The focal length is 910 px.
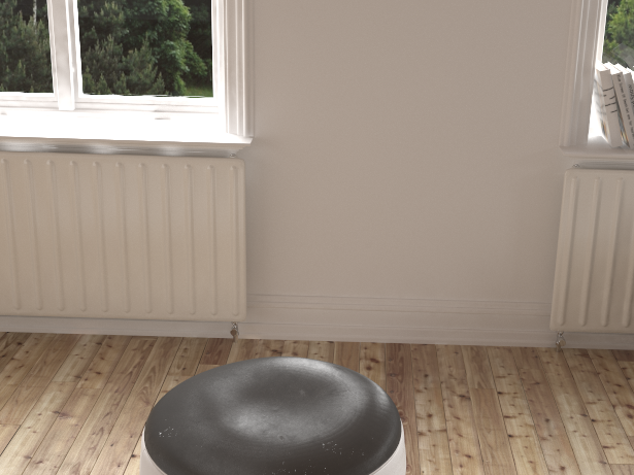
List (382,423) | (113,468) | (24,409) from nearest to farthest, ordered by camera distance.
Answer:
(382,423) < (113,468) < (24,409)

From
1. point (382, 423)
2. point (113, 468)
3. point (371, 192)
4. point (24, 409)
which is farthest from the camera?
point (371, 192)

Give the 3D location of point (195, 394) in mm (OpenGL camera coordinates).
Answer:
(-235, -304, -1824)

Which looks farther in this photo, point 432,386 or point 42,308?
point 42,308

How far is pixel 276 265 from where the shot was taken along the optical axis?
2.91m

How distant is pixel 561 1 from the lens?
257 cm

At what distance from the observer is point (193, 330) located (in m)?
2.99

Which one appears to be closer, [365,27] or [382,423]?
[382,423]

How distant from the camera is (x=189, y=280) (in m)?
2.86

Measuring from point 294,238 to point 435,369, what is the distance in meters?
0.59

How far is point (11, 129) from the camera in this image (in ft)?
9.19

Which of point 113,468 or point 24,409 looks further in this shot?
point 24,409

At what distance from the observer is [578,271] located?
9.12ft

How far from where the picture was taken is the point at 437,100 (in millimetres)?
2695

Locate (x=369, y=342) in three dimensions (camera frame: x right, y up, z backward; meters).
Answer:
(0.17, -0.34, -2.96)

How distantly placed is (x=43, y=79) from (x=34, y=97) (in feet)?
0.21

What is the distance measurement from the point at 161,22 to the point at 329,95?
0.61 metres

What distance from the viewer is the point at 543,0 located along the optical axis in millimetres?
2573

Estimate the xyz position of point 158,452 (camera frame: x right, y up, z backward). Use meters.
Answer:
(-0.28, -0.38, -1.69)

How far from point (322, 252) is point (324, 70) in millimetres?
580

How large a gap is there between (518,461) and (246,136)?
121 cm

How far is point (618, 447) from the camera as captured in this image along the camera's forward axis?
2.41m

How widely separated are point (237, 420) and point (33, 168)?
1350 mm
